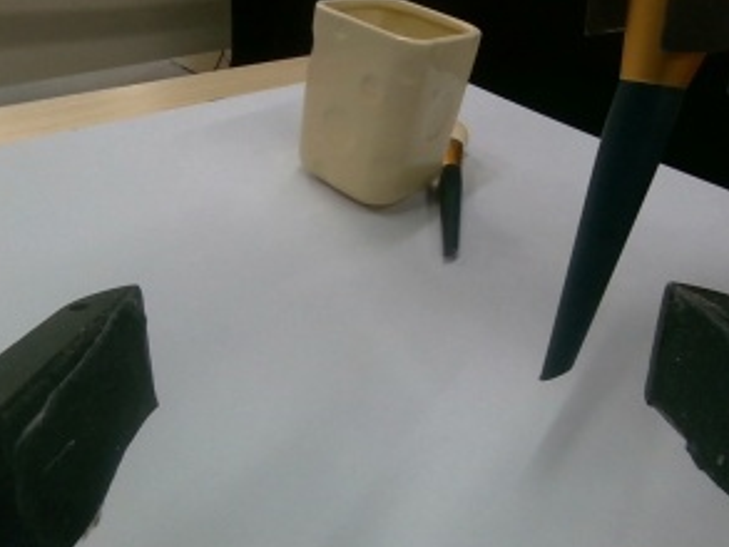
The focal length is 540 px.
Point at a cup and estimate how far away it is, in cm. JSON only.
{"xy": [391, 55], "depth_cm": 28.8}
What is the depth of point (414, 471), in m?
0.207
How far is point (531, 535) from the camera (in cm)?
19.4
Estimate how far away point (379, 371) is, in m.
0.244
